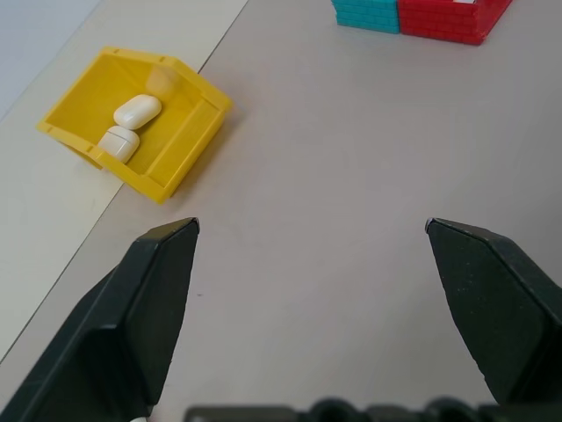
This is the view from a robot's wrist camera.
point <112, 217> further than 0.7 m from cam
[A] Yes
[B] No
B
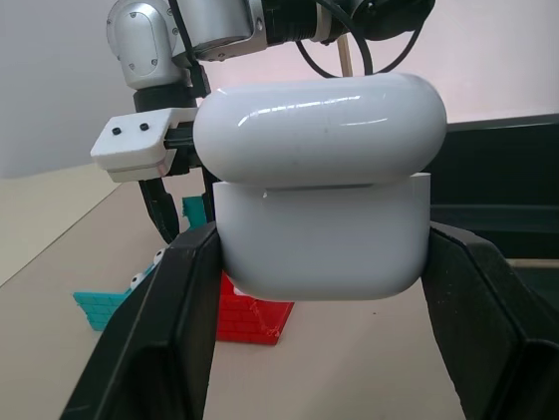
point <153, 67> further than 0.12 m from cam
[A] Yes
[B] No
A
